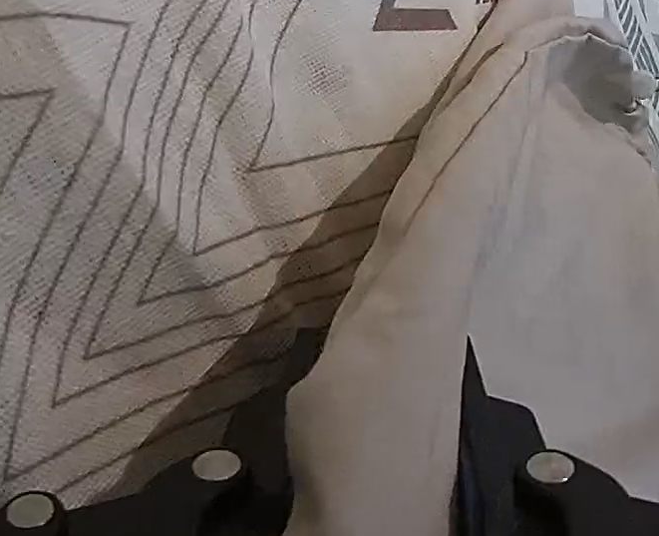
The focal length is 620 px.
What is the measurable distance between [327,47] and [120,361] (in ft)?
0.268

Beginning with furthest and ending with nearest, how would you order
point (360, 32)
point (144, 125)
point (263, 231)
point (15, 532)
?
point (360, 32), point (263, 231), point (144, 125), point (15, 532)

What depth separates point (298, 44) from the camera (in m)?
0.125

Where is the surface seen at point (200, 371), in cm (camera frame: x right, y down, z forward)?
(-2.2, 1.8, 10.5)

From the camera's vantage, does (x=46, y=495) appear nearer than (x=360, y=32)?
Yes

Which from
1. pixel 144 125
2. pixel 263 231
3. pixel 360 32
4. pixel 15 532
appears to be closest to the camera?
pixel 15 532

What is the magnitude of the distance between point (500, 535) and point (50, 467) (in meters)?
0.064

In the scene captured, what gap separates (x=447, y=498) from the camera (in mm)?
83

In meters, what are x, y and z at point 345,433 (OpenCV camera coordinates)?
(0.002, 0.023, 0.083)

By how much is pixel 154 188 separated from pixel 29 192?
2.2 centimetres

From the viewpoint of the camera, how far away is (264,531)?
7.6cm

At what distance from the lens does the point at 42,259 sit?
0.271 feet

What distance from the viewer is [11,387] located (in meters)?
0.078

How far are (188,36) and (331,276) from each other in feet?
0.187

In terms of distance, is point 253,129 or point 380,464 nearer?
point 380,464

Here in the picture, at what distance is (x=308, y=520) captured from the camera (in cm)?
7.5

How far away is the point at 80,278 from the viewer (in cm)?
8.7

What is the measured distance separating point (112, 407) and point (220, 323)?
26 mm

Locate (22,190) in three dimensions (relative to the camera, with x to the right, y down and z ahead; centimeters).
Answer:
(-4.4, -1.0, 8.0)

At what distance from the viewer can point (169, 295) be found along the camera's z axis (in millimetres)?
100

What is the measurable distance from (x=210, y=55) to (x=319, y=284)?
5.1cm

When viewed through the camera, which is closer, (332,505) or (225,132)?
(332,505)

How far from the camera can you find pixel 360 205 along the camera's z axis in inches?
5.44
